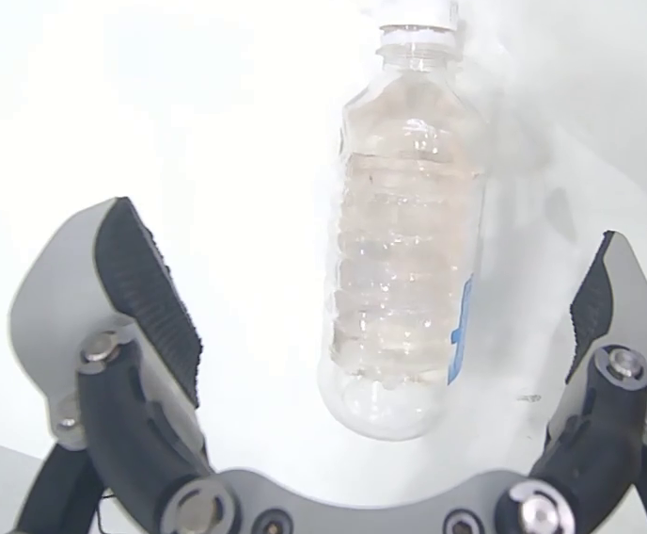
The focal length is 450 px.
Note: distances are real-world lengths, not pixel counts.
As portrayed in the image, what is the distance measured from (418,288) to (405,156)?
51 mm

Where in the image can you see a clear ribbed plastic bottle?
(403,242)

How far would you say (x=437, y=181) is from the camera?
0.516ft

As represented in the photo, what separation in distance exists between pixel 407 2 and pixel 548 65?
0.268ft

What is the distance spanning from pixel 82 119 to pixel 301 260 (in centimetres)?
13.7

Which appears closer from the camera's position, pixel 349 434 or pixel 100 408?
pixel 100 408

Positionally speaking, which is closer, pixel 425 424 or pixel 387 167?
pixel 387 167

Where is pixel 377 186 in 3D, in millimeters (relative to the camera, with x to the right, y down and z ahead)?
(20, -29, 162)

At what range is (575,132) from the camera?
0.626ft

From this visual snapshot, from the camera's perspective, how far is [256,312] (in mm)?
264

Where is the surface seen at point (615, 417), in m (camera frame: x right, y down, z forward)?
(0.050, 0.026, 0.074)

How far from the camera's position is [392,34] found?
0.499ft

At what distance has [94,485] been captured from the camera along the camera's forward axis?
3.57 inches

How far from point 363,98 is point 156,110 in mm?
121

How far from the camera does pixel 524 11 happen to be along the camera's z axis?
177 millimetres

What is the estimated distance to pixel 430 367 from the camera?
18.7 cm

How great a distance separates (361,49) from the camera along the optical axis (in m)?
0.20

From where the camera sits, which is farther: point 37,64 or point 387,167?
point 37,64
